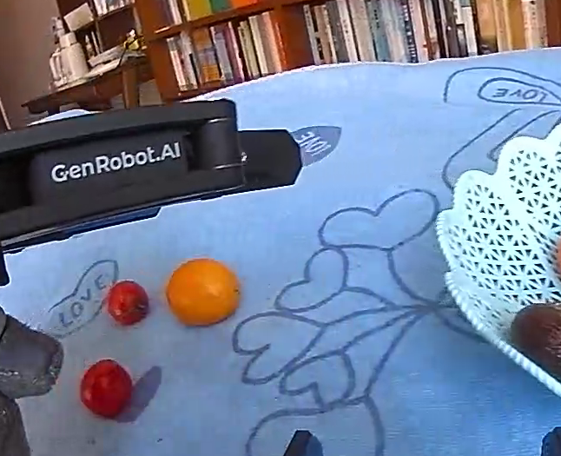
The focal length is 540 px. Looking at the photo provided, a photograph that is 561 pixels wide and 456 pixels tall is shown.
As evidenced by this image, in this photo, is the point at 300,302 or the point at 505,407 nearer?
the point at 505,407

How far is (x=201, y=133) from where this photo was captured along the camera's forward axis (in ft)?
0.393

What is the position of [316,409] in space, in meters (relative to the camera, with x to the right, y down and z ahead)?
(0.013, 0.076, 0.217)

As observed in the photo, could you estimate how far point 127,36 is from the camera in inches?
99.32

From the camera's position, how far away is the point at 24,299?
399 mm

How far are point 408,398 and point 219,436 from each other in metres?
0.085

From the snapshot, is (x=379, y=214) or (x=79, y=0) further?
(x=79, y=0)

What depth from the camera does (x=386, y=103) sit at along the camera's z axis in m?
0.497

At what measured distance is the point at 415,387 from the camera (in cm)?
20.7

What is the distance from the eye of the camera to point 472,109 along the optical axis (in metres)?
0.433

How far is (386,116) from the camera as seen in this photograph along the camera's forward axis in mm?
475

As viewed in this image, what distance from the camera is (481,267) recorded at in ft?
0.707

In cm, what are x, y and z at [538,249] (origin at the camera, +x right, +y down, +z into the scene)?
(12.5, 0.9, 23.8)

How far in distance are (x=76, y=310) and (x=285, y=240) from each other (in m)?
0.157

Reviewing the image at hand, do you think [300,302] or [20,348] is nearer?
[20,348]

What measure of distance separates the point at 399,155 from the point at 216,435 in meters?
0.255

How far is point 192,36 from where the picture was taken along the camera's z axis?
1955 millimetres

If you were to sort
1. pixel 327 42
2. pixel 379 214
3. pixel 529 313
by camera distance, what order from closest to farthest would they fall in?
pixel 529 313
pixel 379 214
pixel 327 42

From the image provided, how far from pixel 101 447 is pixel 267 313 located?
0.372 ft

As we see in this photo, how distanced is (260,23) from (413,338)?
5.312 ft

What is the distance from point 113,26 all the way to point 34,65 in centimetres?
167.4

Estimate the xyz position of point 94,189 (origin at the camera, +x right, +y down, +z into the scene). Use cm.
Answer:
(-3.9, -0.9, 10.7)

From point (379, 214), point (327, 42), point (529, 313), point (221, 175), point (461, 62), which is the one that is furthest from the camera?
point (327, 42)
